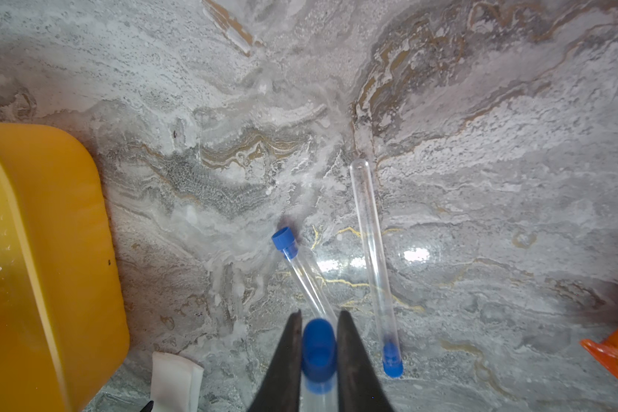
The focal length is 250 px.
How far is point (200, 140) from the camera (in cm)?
19.3
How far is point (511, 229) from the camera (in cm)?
17.1
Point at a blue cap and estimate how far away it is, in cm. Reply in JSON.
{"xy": [320, 339], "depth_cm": 8.8}
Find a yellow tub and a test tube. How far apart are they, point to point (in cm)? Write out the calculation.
Yellow tub: at (36, 229), depth: about 15.9 cm
Test tube: at (362, 179), depth: about 17.4 cm
Gap in the image plane: about 21.1 cm
Depth gap = 17.4 - 15.9 = 1.5 cm
Distance = sqrt(gap in the image plane^2 + depth gap^2) = sqrt(21.1^2 + 1.5^2) = 21.2 cm
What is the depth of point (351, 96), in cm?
16.9
